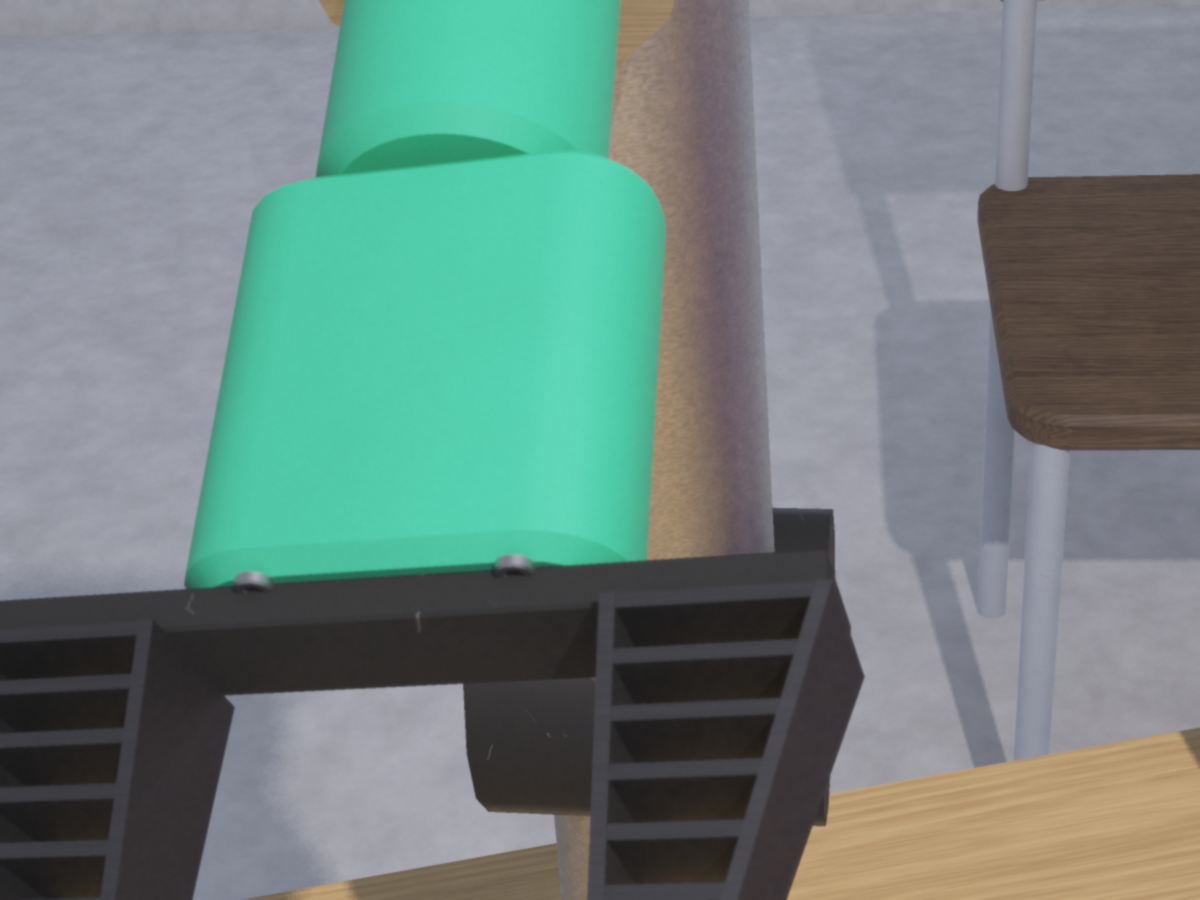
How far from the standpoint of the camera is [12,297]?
2.804 m

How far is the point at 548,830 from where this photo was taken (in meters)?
1.850

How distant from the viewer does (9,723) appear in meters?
0.270

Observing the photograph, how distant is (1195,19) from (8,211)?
1.885 m

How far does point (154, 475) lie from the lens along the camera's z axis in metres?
2.397

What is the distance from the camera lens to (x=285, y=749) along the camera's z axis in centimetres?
196.7

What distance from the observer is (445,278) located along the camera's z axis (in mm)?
277

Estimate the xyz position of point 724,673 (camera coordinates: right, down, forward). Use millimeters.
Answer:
(14, 26, 244)

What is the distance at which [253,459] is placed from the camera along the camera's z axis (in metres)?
0.270

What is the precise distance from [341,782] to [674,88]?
161.1 cm

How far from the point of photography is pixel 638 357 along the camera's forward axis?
274 mm

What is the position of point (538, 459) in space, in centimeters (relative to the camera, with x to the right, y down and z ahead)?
(-0.8, 0.1, 25.9)

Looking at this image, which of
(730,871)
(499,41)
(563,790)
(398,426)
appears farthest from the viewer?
(563,790)

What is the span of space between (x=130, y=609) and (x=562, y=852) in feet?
1.000

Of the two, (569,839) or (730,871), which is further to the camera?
(569,839)

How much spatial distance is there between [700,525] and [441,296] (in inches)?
7.39

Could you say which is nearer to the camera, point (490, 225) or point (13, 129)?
point (490, 225)

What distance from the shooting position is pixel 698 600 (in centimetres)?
24.4

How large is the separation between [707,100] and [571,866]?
24.1 cm

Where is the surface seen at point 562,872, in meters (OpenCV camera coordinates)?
(-0.010, 0.112, 0.561)

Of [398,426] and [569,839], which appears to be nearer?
[398,426]

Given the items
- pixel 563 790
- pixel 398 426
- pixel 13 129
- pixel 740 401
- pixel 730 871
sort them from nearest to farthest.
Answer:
pixel 730 871, pixel 398 426, pixel 740 401, pixel 563 790, pixel 13 129
